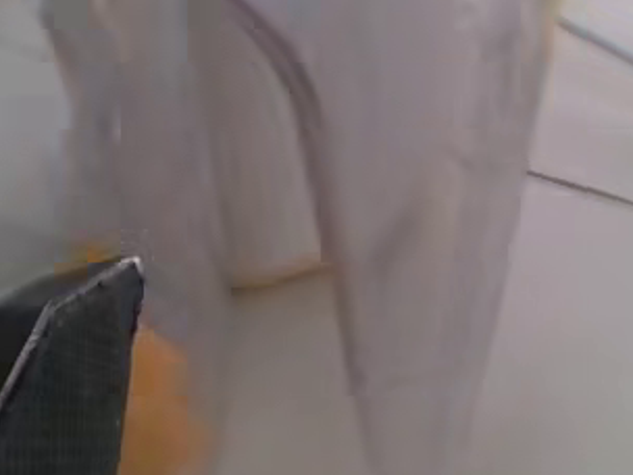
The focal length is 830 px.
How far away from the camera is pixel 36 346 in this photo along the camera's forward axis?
71 millimetres

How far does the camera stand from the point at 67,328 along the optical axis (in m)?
0.077

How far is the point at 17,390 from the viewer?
66 millimetres

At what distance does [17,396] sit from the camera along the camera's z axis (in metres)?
0.065

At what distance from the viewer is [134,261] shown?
0.328 feet

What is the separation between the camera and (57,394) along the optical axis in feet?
0.240
